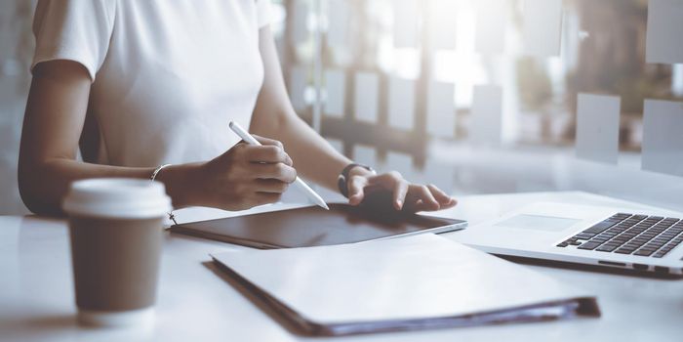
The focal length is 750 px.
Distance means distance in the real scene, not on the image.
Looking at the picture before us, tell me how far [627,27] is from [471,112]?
0.81 meters

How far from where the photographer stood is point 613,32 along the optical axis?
1.75 metres

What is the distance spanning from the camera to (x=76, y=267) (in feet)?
2.03

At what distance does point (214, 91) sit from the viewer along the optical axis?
1513 millimetres

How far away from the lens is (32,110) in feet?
3.88

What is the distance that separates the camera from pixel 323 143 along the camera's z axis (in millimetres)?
1578

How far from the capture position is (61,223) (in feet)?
3.60

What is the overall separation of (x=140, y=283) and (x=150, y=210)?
0.07 meters

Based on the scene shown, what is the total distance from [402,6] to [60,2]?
163 cm

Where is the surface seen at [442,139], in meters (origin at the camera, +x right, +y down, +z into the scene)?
(0.35, -0.11, 2.58)

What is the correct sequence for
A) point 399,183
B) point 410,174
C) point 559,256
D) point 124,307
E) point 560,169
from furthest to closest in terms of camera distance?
point 410,174, point 560,169, point 399,183, point 559,256, point 124,307

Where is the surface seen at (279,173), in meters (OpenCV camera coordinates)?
(-0.08, 0.00, 0.97)

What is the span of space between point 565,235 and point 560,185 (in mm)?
1193

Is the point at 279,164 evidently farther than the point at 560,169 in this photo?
No

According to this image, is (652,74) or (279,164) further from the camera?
(652,74)

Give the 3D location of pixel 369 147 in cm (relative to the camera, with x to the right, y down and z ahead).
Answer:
(11, -10, 304)

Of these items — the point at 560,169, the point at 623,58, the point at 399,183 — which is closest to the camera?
the point at 399,183

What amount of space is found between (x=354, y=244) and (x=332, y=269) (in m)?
0.13

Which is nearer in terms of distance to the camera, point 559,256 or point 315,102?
point 559,256

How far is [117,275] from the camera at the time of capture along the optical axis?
0.61 metres

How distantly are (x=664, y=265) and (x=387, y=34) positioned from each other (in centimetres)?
215

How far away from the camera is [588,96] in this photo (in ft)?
5.58

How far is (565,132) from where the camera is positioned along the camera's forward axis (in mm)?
2617
